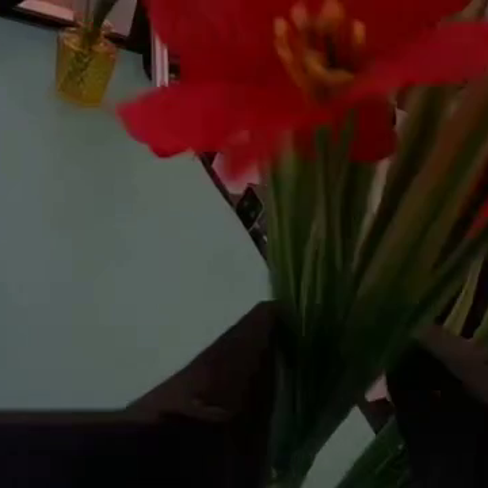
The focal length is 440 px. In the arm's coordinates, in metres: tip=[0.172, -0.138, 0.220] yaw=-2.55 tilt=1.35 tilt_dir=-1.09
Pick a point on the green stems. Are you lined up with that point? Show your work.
Green stems: pixel (323, 354)
Spot straight below the gripper: below the picture
Offset right in the picture ≈ -0.008 m
Offset up in the picture ≈ -0.020 m (measured parallel to the ground, though from here the point appears above the landing spot)
Picture right, in the arm's axes = (cos(yaw), sin(yaw)) = (cos(-2.55), sin(-2.55)) = (-0.830, -0.558)
Picture up, in the arm's axes = (-sin(yaw), cos(yaw)) = (0.558, -0.830)
Move = offset right × picture right + offset up × picture up = -0.008 × (-0.830, -0.558) + (-0.020) × (0.558, -0.830) = (-0.005, 0.021) m
Goal = tip + move = (0.172, -0.138) + (-0.005, 0.021) = (0.167, -0.117) m
Length of the move = √((-0.005)² + 0.021²) = 0.022 m
Lined up (within 0.02 m)? 0.022 ≥ 0.02, so no
